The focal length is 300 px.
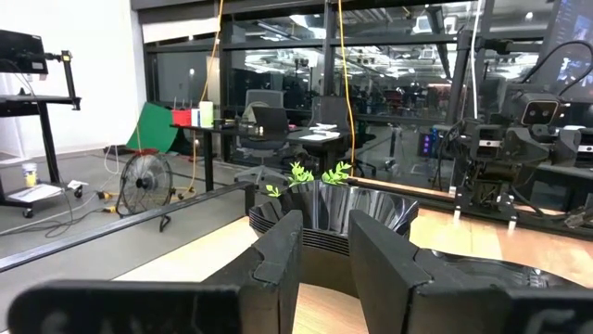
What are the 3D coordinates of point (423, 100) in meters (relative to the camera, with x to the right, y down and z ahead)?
(1.413, -0.789, 3.381)

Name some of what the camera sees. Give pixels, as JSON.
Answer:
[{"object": "wavy-rimmed plate", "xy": [323, 218]}]

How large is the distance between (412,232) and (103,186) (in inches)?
144.15

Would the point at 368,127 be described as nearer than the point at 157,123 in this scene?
Yes

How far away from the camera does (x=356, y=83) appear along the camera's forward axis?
11.847 feet

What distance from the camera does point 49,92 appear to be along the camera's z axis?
9.884 feet

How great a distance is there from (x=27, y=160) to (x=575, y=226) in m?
4.53

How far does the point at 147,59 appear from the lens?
4715 millimetres

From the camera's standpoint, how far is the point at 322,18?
357.1 cm

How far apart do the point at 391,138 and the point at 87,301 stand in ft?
12.41

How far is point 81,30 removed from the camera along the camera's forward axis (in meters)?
3.78

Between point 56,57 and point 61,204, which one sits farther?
point 61,204

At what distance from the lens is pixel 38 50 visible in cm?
240.4

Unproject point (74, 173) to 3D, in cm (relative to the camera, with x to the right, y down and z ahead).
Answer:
(-277.3, 3.2, 366.8)

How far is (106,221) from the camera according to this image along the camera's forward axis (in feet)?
8.24

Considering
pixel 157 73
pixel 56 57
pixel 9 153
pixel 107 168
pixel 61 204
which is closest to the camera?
pixel 56 57

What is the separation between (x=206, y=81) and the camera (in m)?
4.42

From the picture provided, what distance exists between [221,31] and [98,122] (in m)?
2.22
